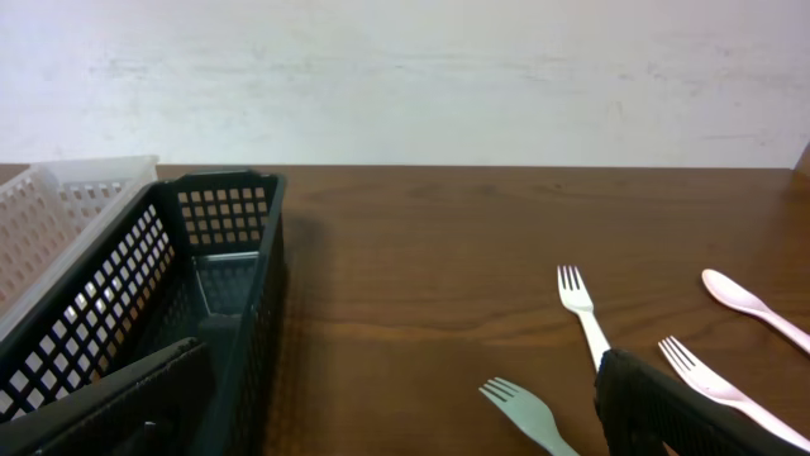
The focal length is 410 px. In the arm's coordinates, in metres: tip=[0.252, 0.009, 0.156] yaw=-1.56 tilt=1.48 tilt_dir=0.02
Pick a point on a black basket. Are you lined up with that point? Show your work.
Black basket: pixel (190, 291)
Where the gripper would land if it went straight down: below the image
Offset right in the image ≈ -0.205 m
Offset up in the image ≈ 0.230 m
Image right, in the arm's axes = (cos(yaw), sin(yaw)) = (cos(-1.56), sin(-1.56)) = (0.011, -1.000)
Image up, in the arm's axes = (-sin(yaw), cos(yaw)) = (1.000, 0.011)
Move = offset right × image right + offset up × image up = -0.205 × (0.011, -1.000) + 0.230 × (1.000, 0.011) = (0.228, 0.208) m
Target = tip + move = (0.252, 0.009) + (0.228, 0.208) = (0.480, 0.217) m
Distance to move = √(0.228² + 0.208²) = 0.309 m
Lined up (within 0.02 m)? 0.309 ≥ 0.02, so no
